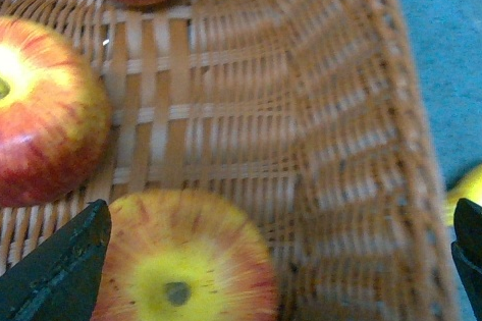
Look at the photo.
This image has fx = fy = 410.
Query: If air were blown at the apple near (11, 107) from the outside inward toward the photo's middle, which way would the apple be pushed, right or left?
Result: right
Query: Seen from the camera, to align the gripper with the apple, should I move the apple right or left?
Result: right
